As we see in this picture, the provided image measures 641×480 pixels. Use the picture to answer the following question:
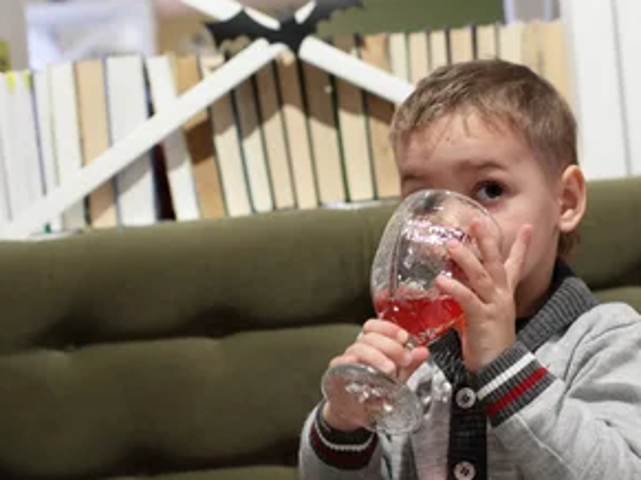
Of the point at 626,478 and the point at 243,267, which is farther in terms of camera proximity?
the point at 243,267

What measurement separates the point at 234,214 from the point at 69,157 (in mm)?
328

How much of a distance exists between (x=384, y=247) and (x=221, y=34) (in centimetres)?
115

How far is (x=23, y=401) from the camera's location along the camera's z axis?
183cm

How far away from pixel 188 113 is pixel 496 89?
0.89 meters

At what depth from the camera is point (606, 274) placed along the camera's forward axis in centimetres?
187

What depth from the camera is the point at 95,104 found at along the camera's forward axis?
6.81 feet

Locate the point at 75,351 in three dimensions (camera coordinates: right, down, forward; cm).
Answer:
(-41, 19, 187)

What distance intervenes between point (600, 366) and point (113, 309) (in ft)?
3.02

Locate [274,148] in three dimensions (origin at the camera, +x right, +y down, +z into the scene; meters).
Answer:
(-0.09, -0.17, 2.11)

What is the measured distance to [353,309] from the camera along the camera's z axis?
1.88m

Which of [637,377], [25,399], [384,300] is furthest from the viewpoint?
[25,399]

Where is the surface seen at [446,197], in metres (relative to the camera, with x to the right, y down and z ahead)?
(0.11, -0.04, 1.01)

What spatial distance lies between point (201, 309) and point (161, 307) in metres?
0.07

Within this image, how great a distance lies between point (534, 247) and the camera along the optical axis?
1.23 m

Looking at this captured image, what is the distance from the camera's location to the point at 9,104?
6.80 ft

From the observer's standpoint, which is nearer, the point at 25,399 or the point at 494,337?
the point at 494,337

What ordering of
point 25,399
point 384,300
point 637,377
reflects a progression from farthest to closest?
point 25,399
point 637,377
point 384,300

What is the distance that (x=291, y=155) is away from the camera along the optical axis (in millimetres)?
2115

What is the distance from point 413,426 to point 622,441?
0.27m

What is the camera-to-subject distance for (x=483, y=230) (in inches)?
38.9

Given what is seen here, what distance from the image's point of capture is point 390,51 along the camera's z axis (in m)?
2.09
